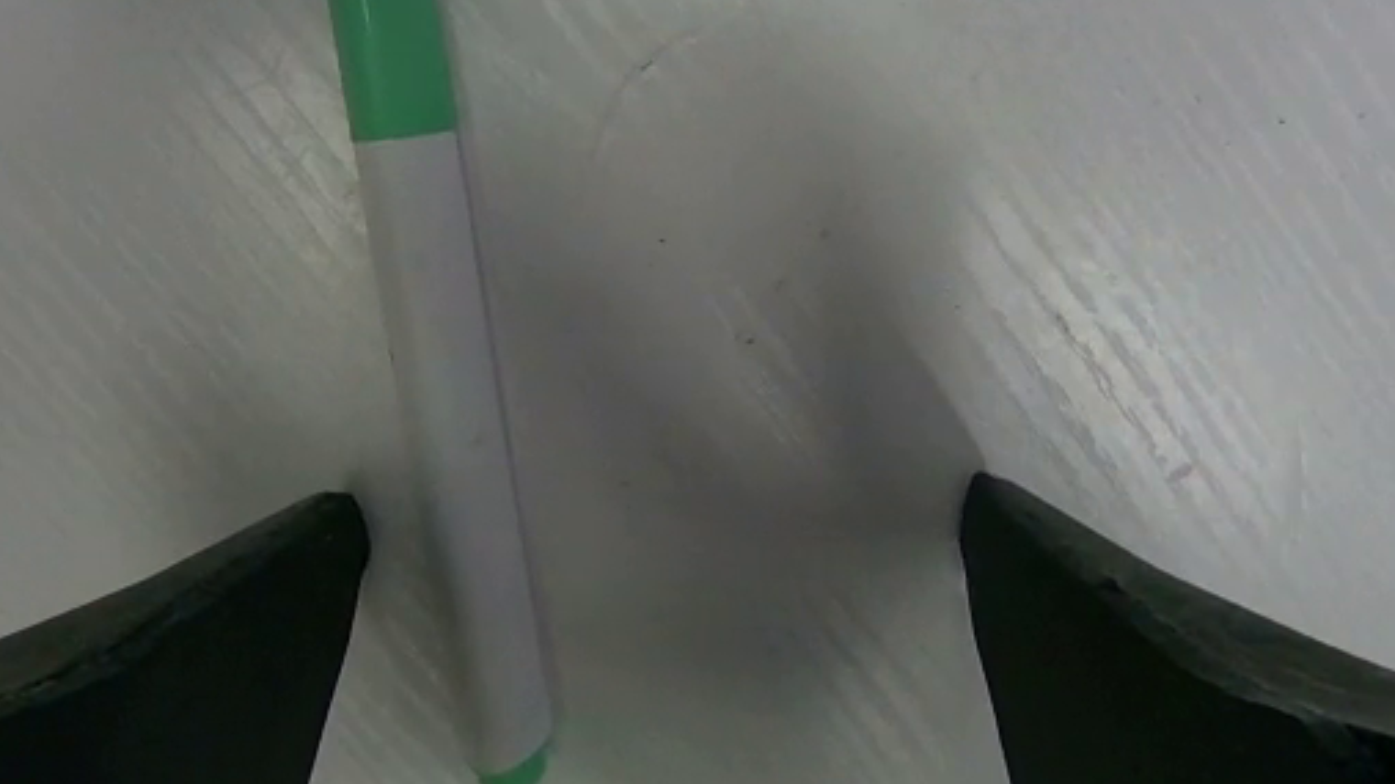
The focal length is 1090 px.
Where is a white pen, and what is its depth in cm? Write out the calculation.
Pixel: (466, 441)
Opposite edges: (388, 342), (489, 325)
Apparent span = sqrt((489 - 388)^2 + (342 - 325)^2) = 102 px
Actual span: about 1.3 cm
Depth = focal length * actual span / apparent span = 1090 * 1.3 / 102 = 13.9 cm
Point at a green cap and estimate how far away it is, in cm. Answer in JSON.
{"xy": [389, 1], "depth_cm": 12.9}
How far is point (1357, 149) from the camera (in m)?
0.140
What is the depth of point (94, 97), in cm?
13.6
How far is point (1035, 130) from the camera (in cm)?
13.8
